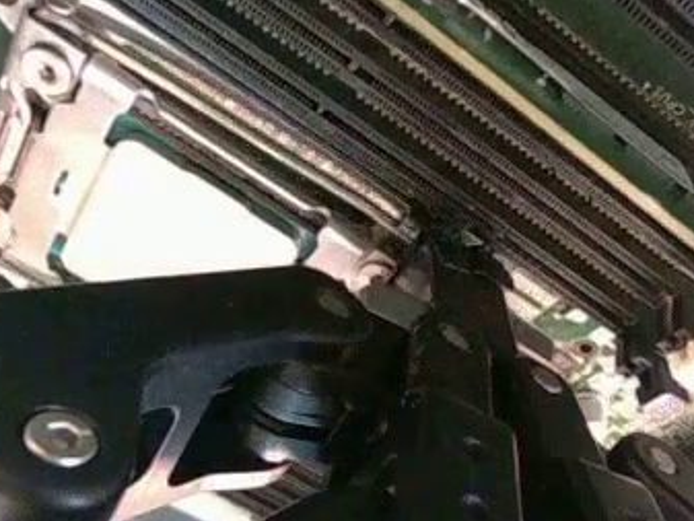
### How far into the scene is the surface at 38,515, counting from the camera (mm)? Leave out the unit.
65

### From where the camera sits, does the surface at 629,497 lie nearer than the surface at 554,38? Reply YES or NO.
YES

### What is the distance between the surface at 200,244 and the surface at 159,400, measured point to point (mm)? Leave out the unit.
75

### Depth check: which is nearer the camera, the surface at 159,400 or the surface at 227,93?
surface at 159,400

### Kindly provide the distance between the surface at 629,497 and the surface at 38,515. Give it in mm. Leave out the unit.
64

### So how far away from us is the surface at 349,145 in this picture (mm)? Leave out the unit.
145

